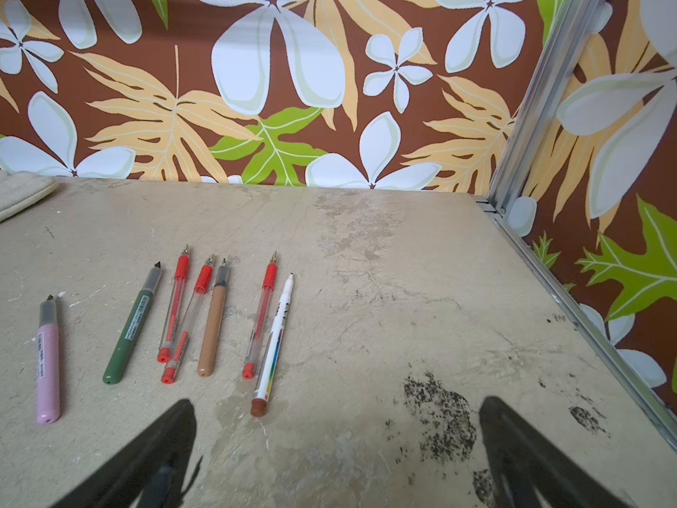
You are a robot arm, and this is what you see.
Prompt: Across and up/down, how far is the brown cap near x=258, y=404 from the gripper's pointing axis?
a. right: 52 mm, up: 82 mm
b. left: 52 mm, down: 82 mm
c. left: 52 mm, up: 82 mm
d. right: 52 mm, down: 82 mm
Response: b

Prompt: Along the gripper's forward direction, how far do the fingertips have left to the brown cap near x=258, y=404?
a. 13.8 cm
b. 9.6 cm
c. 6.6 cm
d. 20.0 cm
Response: c

